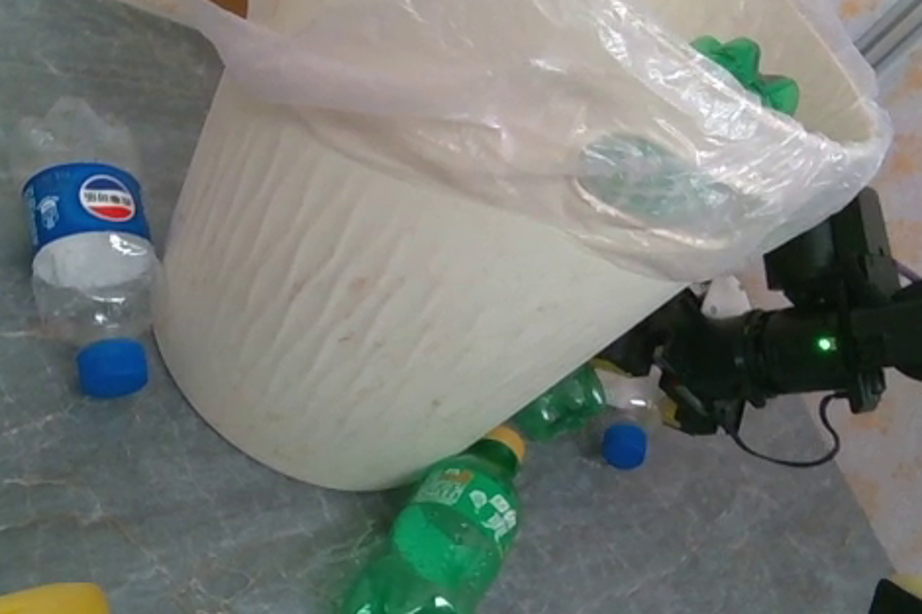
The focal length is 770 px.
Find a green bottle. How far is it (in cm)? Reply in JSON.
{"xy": [412, 601], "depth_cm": 35.1}
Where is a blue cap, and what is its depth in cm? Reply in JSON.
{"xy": [112, 365], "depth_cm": 36.0}
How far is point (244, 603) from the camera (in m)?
0.36
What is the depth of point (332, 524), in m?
0.41
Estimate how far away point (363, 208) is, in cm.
27.9
